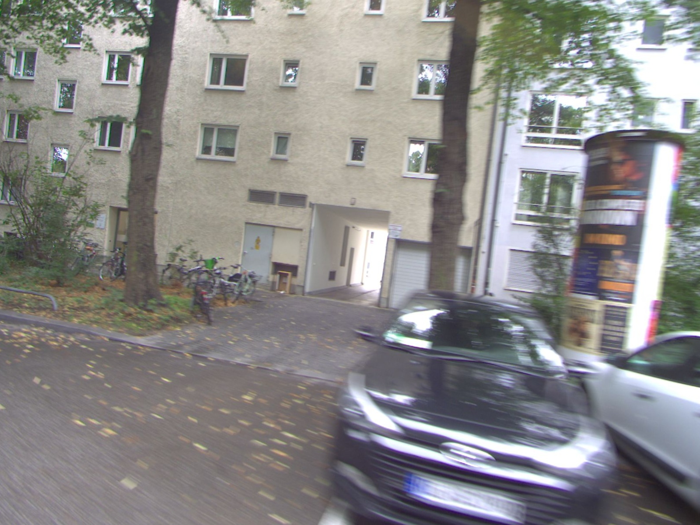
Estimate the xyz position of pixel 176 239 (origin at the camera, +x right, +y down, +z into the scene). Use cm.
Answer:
(-721, -93, 1799)

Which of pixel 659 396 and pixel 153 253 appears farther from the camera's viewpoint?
pixel 153 253

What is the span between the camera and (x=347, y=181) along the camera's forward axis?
1643 cm

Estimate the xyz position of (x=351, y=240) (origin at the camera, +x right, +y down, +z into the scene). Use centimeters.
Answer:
(11, -111, 2322)

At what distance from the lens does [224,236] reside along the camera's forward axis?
1748cm

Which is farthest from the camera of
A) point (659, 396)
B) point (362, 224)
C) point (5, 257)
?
point (362, 224)

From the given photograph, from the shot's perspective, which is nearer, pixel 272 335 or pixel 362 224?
pixel 272 335

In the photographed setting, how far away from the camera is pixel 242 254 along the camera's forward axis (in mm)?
17332

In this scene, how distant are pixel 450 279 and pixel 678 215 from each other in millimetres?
4948

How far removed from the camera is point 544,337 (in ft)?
11.7

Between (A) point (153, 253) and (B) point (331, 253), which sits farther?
(B) point (331, 253)

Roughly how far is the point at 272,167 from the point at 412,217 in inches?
230

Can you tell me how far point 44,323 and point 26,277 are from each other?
4.24 m

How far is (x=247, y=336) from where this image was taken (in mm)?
8293

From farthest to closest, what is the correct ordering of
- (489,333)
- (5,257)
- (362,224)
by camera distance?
(362,224) → (5,257) → (489,333)

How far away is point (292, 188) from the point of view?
16902 mm

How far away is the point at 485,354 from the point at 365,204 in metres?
13.0

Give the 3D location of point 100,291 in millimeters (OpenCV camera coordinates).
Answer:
(-5967, 657, 10362)

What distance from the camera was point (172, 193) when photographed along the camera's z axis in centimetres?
1807

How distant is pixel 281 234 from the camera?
17.1 m

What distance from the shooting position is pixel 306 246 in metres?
16.7

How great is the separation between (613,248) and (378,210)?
1007 centimetres

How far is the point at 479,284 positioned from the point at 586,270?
26.7 feet
